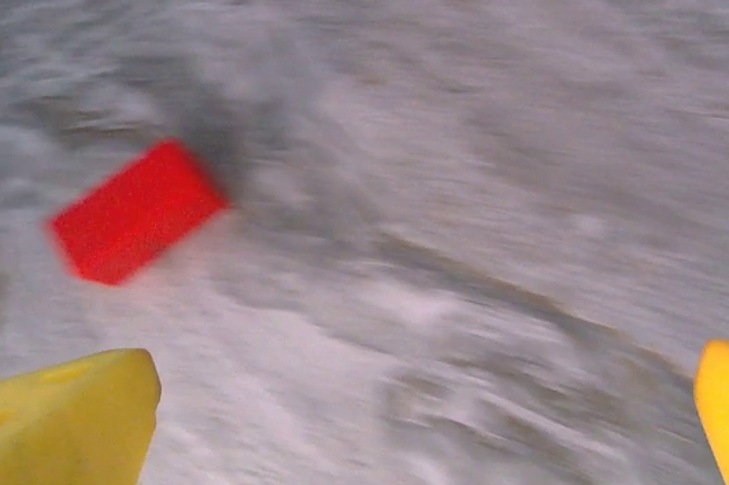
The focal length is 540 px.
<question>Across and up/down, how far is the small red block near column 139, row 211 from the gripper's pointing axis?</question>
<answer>left by 0.114 m; down by 0.035 m</answer>
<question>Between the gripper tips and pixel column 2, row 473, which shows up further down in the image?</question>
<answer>pixel column 2, row 473</answer>
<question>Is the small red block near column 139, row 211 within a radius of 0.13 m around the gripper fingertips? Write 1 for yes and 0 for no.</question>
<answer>0</answer>
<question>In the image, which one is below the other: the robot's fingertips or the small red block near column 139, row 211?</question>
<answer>the robot's fingertips</answer>
